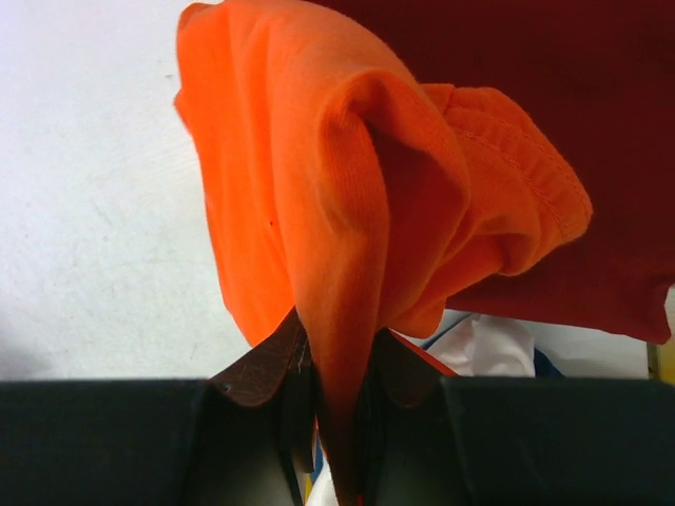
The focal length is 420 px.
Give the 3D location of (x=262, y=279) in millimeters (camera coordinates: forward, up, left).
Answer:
(183, -12, 32)

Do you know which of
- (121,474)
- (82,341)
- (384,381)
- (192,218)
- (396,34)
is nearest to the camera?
(121,474)

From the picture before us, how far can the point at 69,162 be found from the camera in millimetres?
355

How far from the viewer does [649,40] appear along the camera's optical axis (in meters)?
0.181

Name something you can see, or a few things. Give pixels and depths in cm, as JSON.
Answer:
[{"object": "orange t-shirt", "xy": [338, 253], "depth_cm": 8.7}, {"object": "dark red t-shirt", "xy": [606, 127], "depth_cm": 20.2}]

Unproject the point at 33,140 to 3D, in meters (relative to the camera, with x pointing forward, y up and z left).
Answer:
(0.355, 0.096, 0.262)

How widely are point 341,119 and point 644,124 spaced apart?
188mm

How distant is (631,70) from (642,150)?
0.126 feet

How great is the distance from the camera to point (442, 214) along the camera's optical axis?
0.109m

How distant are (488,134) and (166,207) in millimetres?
292

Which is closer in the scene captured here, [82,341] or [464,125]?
[464,125]

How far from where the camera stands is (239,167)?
0.578 feet

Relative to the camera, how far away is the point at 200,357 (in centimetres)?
41.8

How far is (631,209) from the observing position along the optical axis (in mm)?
211

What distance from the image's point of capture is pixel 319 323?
0.093m

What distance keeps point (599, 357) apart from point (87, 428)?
0.348 metres

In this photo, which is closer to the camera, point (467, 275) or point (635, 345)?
point (467, 275)

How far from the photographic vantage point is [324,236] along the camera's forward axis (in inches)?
3.51
